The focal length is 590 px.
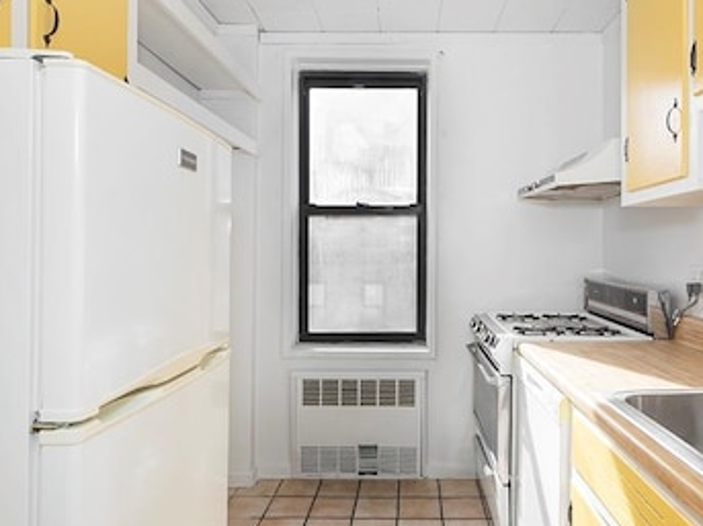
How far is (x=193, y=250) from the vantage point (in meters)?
1.33

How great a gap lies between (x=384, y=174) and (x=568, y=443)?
7.10 feet

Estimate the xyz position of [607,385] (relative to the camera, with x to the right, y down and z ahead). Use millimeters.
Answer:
(687, 328, 1507)

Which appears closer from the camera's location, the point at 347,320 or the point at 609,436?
the point at 609,436

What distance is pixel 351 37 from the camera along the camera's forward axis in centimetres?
338

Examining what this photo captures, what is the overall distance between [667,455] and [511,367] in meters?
1.34

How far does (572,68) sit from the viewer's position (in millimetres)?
3273

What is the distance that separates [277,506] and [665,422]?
84.8 inches

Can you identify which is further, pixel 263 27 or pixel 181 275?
pixel 263 27

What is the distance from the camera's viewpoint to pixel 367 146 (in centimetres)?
351

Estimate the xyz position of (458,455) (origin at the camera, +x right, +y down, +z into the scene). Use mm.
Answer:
(625, 1107, 3328)

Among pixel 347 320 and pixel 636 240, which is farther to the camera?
pixel 347 320

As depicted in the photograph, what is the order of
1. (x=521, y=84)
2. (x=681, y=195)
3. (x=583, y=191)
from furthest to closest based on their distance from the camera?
1. (x=521, y=84)
2. (x=583, y=191)
3. (x=681, y=195)

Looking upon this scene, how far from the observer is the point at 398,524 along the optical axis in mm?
2766

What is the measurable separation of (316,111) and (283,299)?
1.12 metres

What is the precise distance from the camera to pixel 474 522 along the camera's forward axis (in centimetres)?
275

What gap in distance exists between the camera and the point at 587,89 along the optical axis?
10.7 feet

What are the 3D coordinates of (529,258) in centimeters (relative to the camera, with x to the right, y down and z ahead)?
(104, -2, 330)

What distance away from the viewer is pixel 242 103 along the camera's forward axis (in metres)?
3.44

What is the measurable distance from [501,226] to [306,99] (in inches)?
53.0

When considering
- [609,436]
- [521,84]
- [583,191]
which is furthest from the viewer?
[521,84]

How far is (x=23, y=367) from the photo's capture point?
934 millimetres

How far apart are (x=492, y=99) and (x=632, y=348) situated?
1772mm
